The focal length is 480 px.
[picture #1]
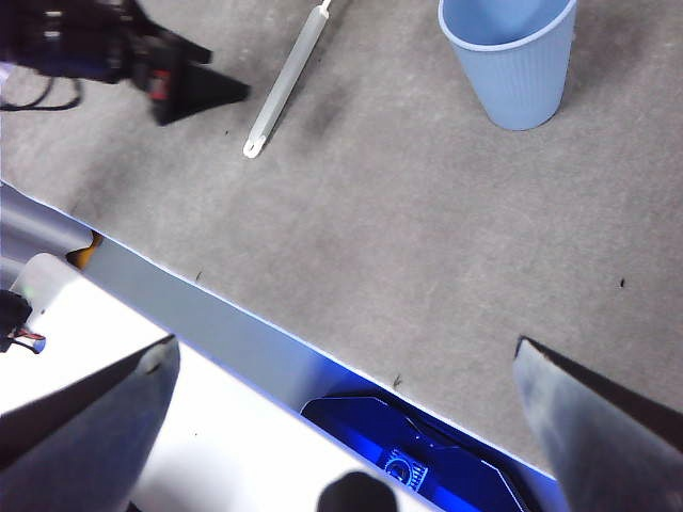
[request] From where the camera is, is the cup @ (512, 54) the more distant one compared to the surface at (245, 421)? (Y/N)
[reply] N
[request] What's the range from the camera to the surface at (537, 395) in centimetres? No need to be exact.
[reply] 12 cm
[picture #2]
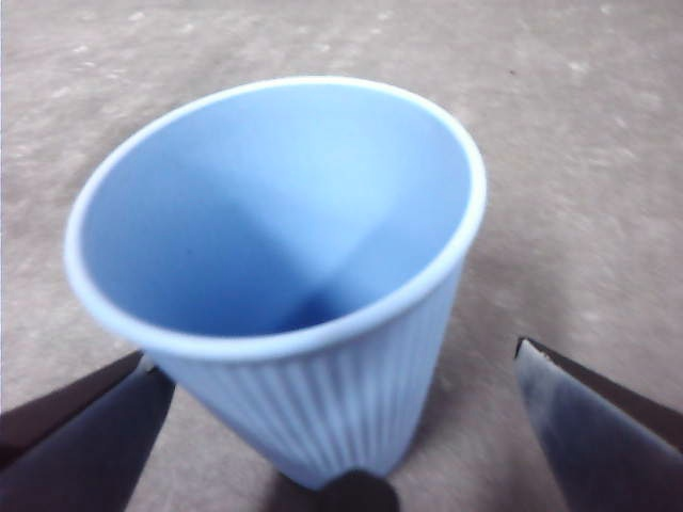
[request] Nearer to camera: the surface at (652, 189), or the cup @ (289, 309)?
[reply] the cup @ (289, 309)
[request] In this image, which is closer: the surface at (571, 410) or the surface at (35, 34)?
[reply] the surface at (571, 410)
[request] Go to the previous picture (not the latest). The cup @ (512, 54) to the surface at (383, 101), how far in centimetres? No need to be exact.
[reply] 17 cm
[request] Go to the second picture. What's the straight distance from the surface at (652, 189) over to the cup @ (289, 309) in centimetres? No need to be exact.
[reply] 19 cm
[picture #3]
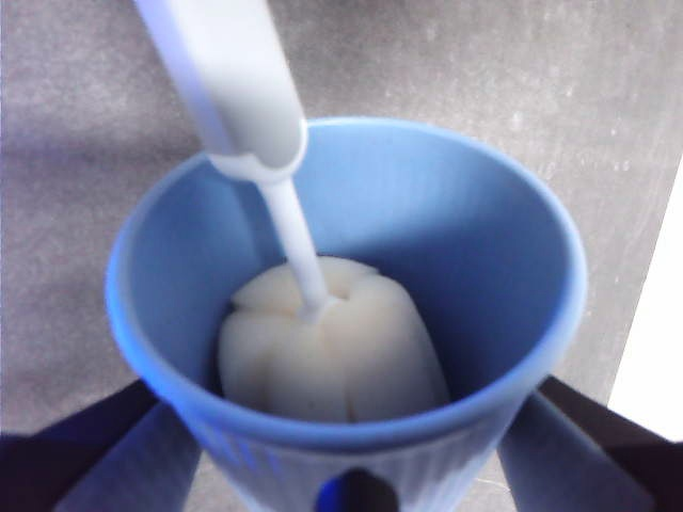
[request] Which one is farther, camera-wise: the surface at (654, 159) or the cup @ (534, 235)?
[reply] the surface at (654, 159)
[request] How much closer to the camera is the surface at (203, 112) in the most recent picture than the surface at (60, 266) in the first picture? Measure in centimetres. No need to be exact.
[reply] 46 cm
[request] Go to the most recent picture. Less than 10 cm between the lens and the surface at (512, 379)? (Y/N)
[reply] Y
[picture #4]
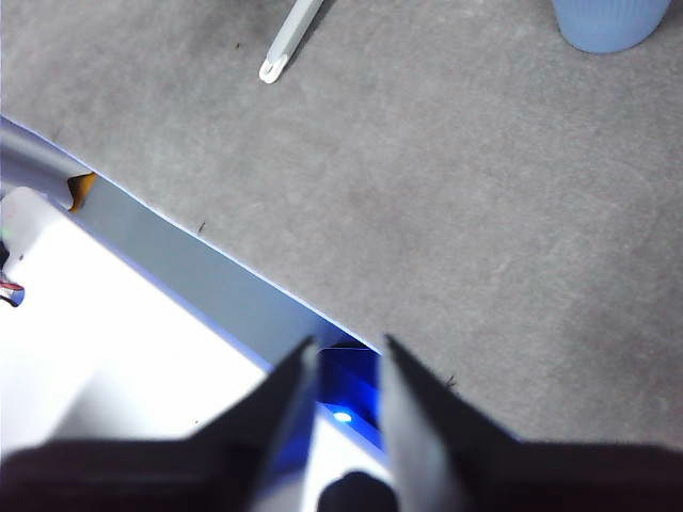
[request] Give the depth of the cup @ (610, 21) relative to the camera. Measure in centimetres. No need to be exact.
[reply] 25 cm
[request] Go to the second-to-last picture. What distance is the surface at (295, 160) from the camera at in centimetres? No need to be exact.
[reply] 9 cm
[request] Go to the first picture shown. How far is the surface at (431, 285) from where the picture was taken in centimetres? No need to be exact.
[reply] 36 cm
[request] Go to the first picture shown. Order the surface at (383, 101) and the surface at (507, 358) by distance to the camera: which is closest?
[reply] the surface at (507, 358)
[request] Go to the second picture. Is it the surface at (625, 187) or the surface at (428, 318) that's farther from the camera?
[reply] the surface at (625, 187)
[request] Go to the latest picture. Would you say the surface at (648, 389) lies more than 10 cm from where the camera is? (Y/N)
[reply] Y
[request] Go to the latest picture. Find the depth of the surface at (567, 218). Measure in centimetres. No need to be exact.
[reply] 27 cm
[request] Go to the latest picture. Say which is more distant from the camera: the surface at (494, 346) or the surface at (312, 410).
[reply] the surface at (494, 346)
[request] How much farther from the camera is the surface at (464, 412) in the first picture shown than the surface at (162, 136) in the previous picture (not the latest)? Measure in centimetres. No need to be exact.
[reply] 16 cm
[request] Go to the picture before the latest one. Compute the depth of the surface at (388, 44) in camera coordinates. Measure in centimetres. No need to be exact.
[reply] 21 cm
